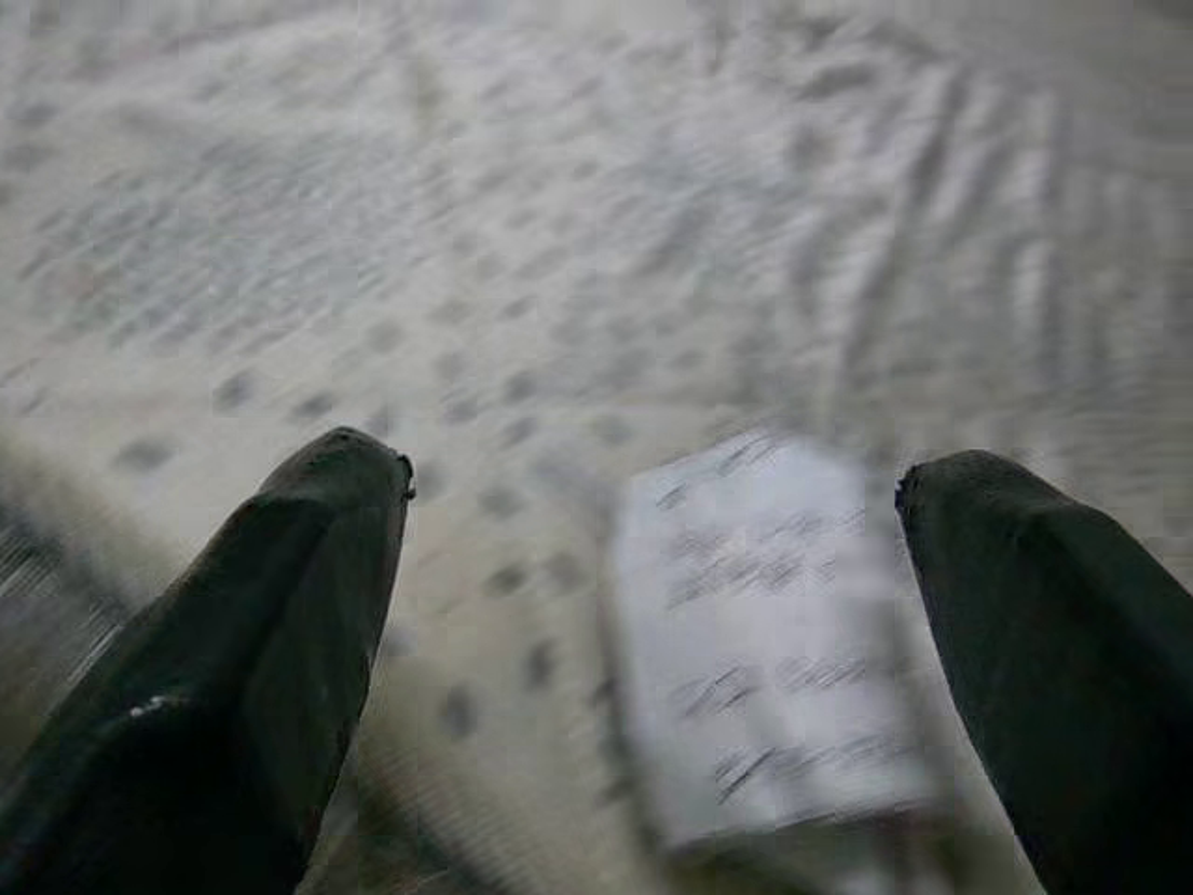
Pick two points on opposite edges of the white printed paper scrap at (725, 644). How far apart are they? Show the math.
Actual span ≈ 4.4 cm
Endpoints: (620, 667), (877, 611)
Span in the image = √((877 − 620)² + (667 − 611)²) = 263 px
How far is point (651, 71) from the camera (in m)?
0.33
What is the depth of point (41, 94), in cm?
19.0
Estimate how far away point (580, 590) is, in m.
0.15
